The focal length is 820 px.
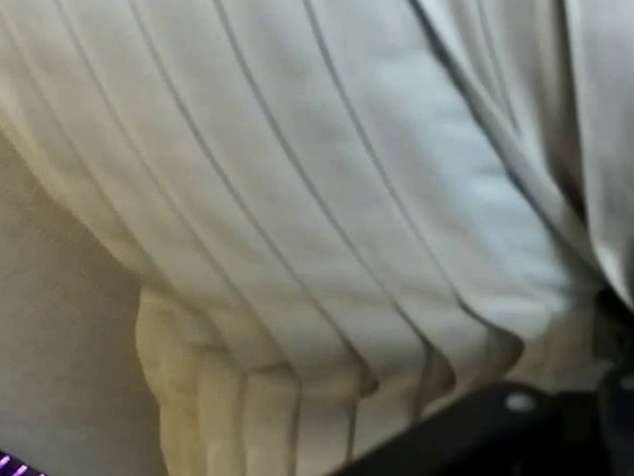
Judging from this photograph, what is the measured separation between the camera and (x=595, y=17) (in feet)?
0.438

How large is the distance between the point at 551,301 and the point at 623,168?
31 mm

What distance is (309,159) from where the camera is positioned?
157 mm

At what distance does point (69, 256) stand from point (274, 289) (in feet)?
0.679

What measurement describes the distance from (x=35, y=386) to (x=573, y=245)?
1.049 feet

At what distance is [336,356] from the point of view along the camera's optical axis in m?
0.179

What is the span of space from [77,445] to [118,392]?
1.86 inches

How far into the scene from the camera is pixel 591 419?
120 millimetres

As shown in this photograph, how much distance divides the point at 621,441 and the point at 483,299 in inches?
2.47

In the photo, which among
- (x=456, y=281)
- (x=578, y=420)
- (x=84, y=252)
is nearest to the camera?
(x=578, y=420)

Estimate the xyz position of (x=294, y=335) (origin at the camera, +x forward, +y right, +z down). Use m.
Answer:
(0.179, -0.004, 0.021)

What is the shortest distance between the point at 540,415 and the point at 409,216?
5.5cm

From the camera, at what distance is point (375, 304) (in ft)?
0.553

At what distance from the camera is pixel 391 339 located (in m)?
0.171

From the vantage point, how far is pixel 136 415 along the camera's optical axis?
1.356ft

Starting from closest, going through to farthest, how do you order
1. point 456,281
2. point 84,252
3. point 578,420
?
point 578,420 → point 456,281 → point 84,252

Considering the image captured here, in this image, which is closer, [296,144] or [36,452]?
[296,144]

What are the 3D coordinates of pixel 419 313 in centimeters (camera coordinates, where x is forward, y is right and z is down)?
(16.6, 2.1, 1.5)

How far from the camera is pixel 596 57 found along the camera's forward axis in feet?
0.444

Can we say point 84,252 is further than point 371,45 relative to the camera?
Yes

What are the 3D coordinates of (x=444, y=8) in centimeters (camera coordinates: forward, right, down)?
(14.0, 2.2, -3.9)

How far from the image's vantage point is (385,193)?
0.156 meters
